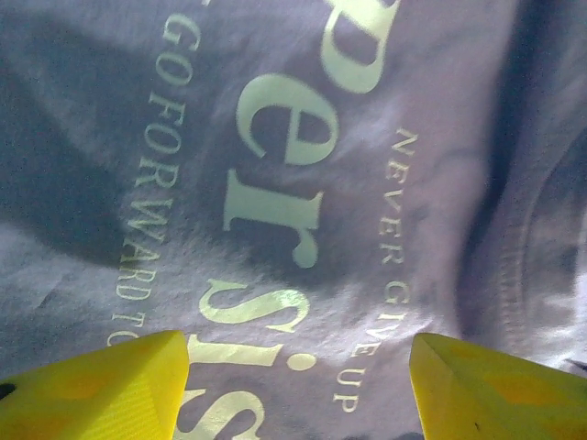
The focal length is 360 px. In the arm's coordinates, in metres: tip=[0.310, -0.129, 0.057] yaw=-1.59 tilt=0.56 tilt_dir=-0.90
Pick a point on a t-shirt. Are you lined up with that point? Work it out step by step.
T-shirt: at (304, 183)
Where the gripper would land: (269, 320)
Offset right in the picture ≈ 0.011 m
Offset up in the picture ≈ 0.043 m
Picture right, in the arm's axes = (cos(yaw), sin(yaw)) = (cos(-1.59), sin(-1.59)) = (-0.019, -1.000)
Picture up, in the arm's axes = (-sin(yaw), cos(yaw)) = (1.000, -0.019)
Move = offset right * picture right + offset up * picture up = 0.011 * (-0.019, -1.000) + 0.043 * (1.000, -0.019) = (0.043, -0.012) m
Goal = tip + move = (0.310, -0.129) + (0.043, -0.012) = (0.353, -0.141) m
Length of the move = sqrt(0.043^2 + (-0.012)^2) = 0.045 m
Lined up (within 0.02 m)? 0.045 >= 0.02, so no
